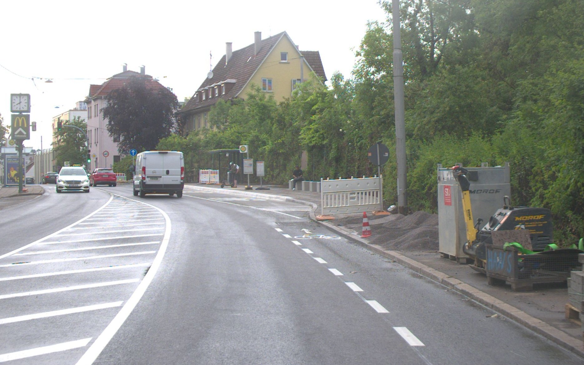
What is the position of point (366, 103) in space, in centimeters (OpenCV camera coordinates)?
(320, -340, 4612)

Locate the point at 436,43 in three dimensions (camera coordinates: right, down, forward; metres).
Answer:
(5.73, -5.46, 42.31)

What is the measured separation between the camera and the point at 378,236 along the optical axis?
21534 mm

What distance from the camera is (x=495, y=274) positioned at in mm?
13650

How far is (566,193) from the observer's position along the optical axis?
15681 mm

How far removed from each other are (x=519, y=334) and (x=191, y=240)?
1244 cm

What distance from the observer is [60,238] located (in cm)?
2247

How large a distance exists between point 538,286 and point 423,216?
11358 millimetres

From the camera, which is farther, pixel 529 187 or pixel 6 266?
pixel 529 187

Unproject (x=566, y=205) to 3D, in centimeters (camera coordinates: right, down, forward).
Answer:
(400, 33, 1559)

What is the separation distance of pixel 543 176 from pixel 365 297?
19.8ft

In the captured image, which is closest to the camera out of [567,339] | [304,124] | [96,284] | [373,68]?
[567,339]

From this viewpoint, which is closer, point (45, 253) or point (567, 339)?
point (567, 339)

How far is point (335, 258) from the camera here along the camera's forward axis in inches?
711

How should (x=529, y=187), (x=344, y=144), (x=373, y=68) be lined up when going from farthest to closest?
(x=344, y=144) > (x=373, y=68) > (x=529, y=187)

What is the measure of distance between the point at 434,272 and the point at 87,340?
680 centimetres

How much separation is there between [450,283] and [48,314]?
17.7 feet

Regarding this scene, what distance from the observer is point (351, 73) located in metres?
53.2

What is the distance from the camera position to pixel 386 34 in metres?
45.2

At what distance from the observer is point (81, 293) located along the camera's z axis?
1270cm

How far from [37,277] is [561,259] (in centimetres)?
693

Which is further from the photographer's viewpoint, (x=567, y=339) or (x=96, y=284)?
(x=96, y=284)

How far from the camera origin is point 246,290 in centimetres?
1307
